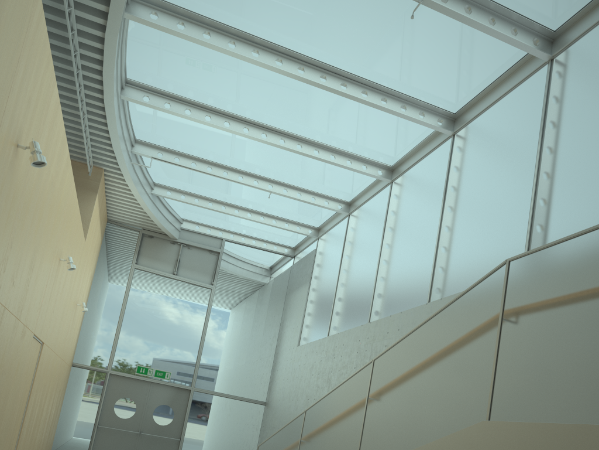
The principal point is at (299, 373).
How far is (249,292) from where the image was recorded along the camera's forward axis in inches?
511

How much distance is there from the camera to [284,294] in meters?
13.3

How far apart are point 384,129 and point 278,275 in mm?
6133

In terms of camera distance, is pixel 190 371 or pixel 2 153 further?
pixel 190 371

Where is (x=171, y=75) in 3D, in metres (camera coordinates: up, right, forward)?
(4.15, -1.78, 6.93)

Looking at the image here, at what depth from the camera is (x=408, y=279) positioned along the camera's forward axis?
742cm

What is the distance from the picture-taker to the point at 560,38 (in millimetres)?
5391

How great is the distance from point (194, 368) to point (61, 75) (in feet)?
23.0

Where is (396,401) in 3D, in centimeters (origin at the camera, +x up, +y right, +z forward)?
(-21, 77, 394)

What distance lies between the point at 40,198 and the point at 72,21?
2187 millimetres

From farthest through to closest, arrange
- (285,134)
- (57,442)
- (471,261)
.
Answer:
(57,442)
(285,134)
(471,261)

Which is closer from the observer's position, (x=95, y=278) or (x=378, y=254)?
(x=378, y=254)

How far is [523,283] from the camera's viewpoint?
290 cm

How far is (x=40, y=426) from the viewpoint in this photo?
848cm

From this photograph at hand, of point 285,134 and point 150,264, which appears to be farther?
point 150,264

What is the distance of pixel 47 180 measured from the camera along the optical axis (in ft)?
16.4

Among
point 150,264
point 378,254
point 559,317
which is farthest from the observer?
point 150,264

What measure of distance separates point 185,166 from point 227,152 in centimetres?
89

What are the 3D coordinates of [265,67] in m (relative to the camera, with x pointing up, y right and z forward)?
(3.80, -0.42, 6.17)

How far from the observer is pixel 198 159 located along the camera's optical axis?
9201 millimetres

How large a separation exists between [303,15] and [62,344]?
21.2ft

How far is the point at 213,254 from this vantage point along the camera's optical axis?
41.8 feet

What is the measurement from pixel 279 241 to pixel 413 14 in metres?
8.24
